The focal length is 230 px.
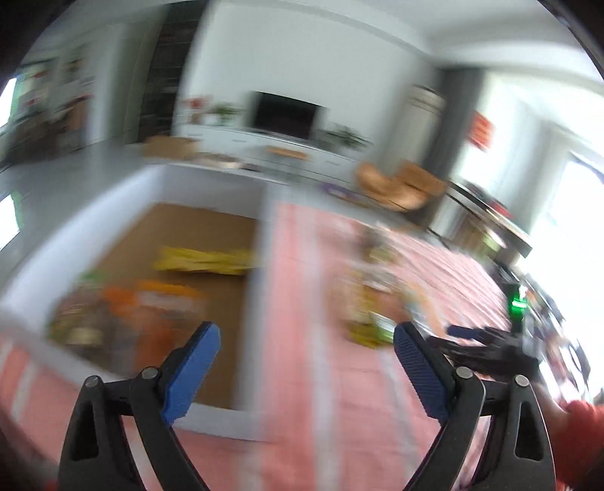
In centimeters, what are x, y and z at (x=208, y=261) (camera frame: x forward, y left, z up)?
(32.5, 14.4, -0.8)

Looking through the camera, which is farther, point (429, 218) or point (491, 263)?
point (429, 218)

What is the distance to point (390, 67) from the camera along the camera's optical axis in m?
1.971

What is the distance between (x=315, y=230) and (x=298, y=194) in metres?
1.630

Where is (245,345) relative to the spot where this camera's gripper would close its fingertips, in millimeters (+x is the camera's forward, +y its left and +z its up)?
(124, 71, -72)

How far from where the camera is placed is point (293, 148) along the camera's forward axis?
2.461 meters

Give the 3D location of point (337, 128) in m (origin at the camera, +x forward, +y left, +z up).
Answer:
(2.482, -0.394, 1.542)

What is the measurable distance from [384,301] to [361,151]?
2697 millimetres

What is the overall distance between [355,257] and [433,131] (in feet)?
8.329

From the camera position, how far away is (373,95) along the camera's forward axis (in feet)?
7.270

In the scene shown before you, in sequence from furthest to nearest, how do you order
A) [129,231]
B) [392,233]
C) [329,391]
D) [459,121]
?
[459,121] > [392,233] > [129,231] > [329,391]

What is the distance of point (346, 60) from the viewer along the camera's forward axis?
197.3cm

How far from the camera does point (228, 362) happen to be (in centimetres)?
22.9

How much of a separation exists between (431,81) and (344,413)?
340.4 centimetres

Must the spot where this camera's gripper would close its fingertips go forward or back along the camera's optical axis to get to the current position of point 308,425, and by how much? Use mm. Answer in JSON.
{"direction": "forward", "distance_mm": 72}

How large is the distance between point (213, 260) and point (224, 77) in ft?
9.441

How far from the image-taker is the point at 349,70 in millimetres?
2044

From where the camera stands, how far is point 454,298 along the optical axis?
0.494 metres

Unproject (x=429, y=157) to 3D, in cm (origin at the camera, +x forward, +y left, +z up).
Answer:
(219.1, -142.2, 112.1)

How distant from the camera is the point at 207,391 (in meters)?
0.193

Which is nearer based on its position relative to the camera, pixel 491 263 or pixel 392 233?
pixel 392 233

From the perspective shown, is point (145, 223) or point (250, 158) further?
point (250, 158)

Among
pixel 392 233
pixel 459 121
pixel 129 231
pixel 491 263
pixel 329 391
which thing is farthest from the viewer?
pixel 459 121

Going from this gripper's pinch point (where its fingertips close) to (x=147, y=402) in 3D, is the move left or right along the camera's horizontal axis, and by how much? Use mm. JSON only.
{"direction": "left", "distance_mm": 49}

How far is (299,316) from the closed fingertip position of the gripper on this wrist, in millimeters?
213

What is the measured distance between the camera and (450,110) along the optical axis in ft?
5.950

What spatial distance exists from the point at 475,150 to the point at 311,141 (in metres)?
1.969
